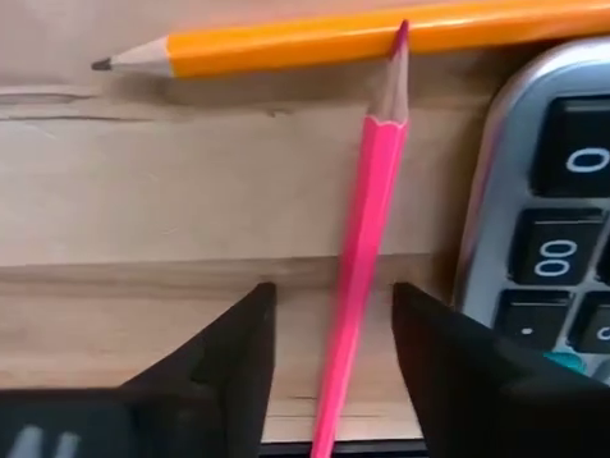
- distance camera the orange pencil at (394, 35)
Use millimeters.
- 64 millimeters from the camera.
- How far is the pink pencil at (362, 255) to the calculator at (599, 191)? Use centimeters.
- They're about 4.7 centimeters apart.
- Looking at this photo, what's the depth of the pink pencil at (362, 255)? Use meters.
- About 0.090 meters from the camera.
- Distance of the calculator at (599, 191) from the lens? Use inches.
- Somewhere near 3.1 inches.
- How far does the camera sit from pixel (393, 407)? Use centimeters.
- Approximately 13.8 centimeters.
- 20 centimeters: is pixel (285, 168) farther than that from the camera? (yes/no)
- no
